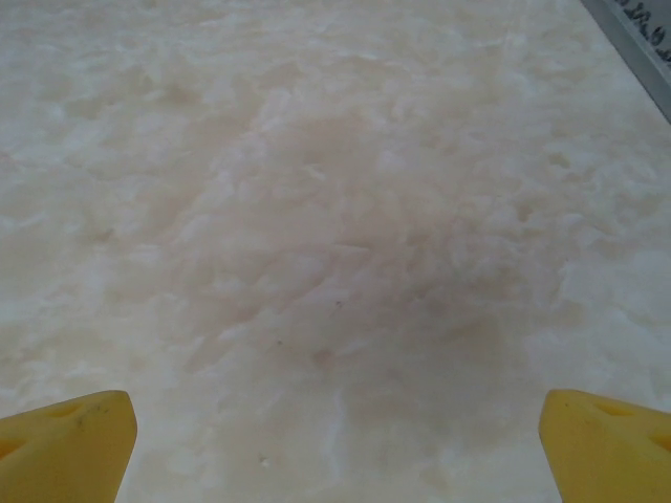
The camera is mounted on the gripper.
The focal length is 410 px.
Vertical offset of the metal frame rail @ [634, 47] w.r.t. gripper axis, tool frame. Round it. 8 centimeters up
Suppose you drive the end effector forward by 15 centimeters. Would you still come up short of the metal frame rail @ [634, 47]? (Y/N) Y
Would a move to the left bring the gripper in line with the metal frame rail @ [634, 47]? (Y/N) N
